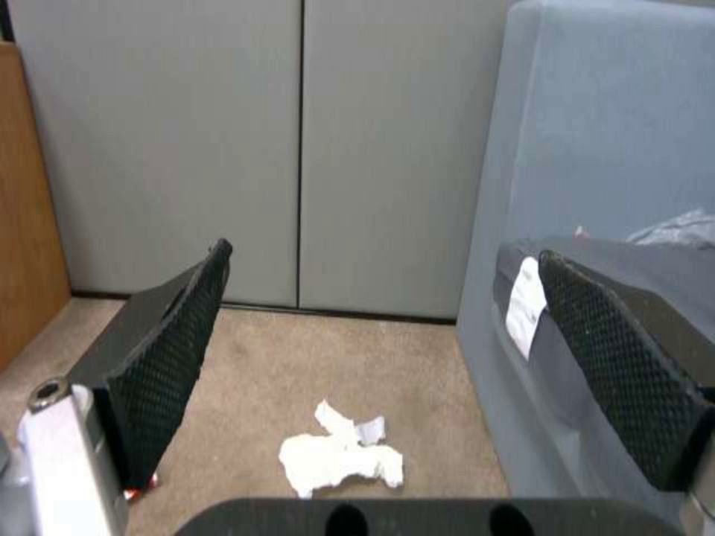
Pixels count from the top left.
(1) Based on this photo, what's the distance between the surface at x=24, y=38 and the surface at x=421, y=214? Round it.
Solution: about 85 centimeters
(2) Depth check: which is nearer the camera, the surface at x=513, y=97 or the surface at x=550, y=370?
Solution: the surface at x=550, y=370
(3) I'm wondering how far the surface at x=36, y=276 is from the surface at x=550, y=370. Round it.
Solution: about 99 centimeters
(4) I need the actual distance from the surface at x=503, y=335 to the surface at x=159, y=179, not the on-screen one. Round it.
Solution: about 75 centimeters
